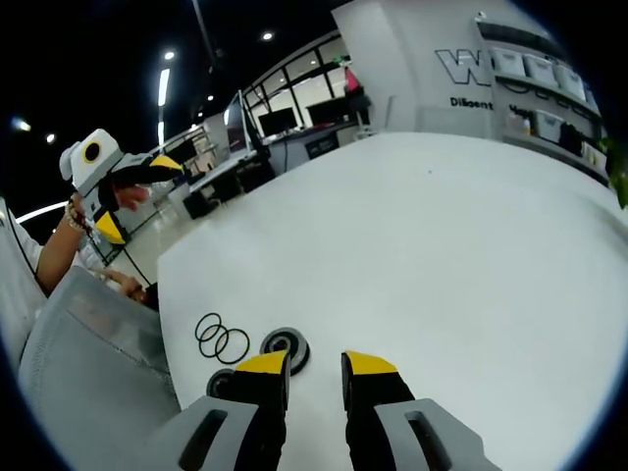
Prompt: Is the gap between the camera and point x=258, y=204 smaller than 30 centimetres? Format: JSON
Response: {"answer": false}

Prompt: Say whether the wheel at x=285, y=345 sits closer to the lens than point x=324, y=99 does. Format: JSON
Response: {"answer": true}

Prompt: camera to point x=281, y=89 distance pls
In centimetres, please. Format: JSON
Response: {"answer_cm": 324.0}

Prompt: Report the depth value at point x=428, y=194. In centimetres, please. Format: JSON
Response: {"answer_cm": 32.4}

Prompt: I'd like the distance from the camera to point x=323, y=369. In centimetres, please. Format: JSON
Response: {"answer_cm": 15.0}

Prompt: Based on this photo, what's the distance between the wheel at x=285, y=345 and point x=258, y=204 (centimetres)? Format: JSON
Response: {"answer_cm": 42.4}

